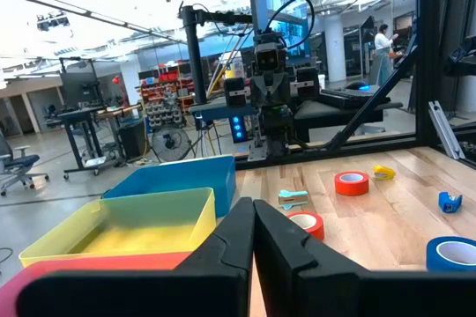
To get the tool pointing straight at the blue tape roll at pixel [456, 254], which way do I go and by how much, in cm? Just the number. Use signs: + is right and up.
Answer:
21.7, -12.7
Measure how far the red tape roll at pixel [352, 180] is from the gripper's fingertips. In cm, please. Just the number.
Answer:
44.1
What forward advance puts the fingertips level with the blue tape roll at pixel [456, 254], in cm? Just the number.
Answer:
13.6
